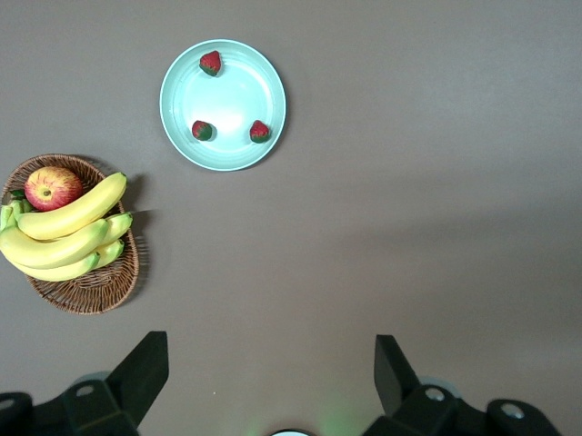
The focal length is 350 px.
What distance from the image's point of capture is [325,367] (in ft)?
2.158

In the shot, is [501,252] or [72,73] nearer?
[72,73]

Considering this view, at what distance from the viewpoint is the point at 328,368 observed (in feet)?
2.159

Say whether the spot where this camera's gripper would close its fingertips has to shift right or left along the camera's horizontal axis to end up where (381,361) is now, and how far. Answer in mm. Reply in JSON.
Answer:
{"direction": "right", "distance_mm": 45}

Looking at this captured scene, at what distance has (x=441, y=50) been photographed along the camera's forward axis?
54.9 cm

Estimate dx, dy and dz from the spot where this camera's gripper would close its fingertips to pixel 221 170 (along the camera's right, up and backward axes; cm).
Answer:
(-10.5, 14.5, -39.9)

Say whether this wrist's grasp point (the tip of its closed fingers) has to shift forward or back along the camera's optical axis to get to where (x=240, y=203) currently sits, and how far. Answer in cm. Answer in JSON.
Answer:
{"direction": "forward", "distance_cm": 43.5}

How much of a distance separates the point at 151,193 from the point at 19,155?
0.228 m

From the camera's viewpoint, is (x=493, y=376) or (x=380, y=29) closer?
(x=380, y=29)

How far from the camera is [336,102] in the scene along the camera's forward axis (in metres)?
0.567

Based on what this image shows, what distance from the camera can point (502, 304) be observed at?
63.0 cm

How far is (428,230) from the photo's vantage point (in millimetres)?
605

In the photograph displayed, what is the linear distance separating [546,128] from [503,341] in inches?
14.99

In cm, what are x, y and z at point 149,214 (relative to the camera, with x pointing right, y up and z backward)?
(-24.8, 1.2, -60.5)

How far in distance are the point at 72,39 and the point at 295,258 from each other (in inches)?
19.75

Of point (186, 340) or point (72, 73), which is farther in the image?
point (186, 340)

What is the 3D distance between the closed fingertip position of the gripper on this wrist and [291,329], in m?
0.497

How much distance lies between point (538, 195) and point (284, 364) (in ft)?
1.766

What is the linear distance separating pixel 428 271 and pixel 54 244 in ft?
1.986

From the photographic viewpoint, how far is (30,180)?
523mm

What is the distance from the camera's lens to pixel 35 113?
0.573 m

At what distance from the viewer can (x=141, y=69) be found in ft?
1.834

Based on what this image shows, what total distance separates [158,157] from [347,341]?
465 mm

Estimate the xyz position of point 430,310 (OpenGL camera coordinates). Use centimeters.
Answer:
(24.7, -16.0, -63.4)

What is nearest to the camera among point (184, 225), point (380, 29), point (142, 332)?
point (380, 29)

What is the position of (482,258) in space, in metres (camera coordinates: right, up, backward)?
(0.330, -0.064, -0.614)

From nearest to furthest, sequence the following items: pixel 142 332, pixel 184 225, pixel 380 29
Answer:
1. pixel 380 29
2. pixel 184 225
3. pixel 142 332
